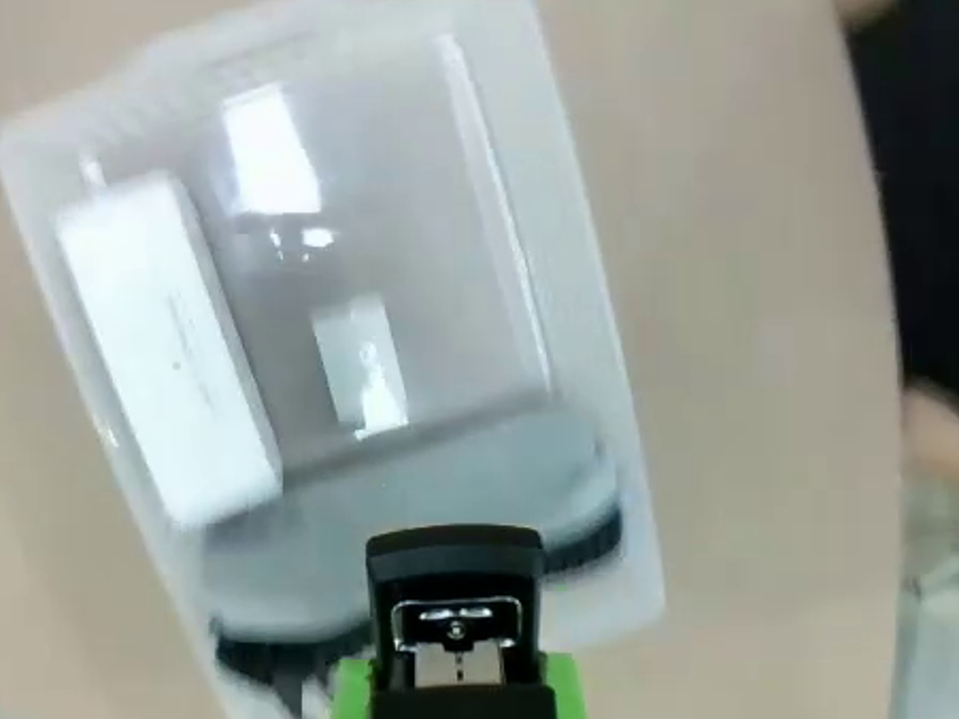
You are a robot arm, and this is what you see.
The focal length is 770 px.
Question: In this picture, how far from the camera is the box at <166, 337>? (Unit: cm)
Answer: ~27.8 cm

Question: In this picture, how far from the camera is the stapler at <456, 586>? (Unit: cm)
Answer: ~14.0 cm

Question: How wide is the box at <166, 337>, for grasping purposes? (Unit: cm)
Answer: ~5.2 cm

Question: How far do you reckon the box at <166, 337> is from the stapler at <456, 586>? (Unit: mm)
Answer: ~187 mm

